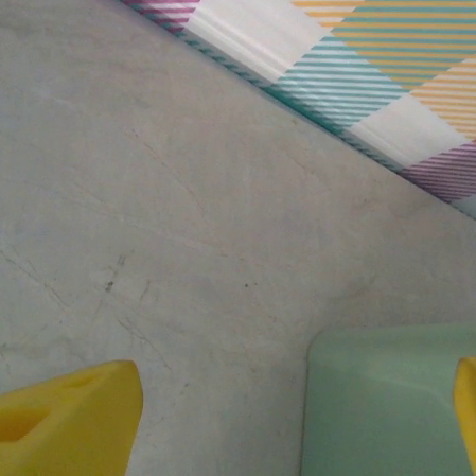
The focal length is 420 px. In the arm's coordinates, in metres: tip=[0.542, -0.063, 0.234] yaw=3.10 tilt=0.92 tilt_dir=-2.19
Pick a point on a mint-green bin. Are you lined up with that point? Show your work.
Mint-green bin: pixel (380, 412)
Spot straight below the gripper: (99, 355)
Gap right in the picture ≈ 0.147 m
Gap up in the picture ≈ -0.036 m
Picture right, in the arm's axes = (cos(yaw), sin(yaw)) = (cos(3.10), sin(3.10)) = (-0.999, 0.042)
Picture up, in the arm's axes = (-sin(yaw), cos(yaw)) = (-0.042, -0.999)
Move = gap right × picture right + gap up × picture up = 0.147 × (-0.999, 0.042) + (-0.036) × (-0.042, -0.999) = (-0.145, 0.042) m
Goal = tip + move = (0.542, -0.063) + (-0.145, 0.042) = (0.397, -0.021) m
Length of the move = √((-0.145)² + 0.042²) = 0.151 m
Lined up (within 0.02 m)? 0.151 ≥ 0.02, so no
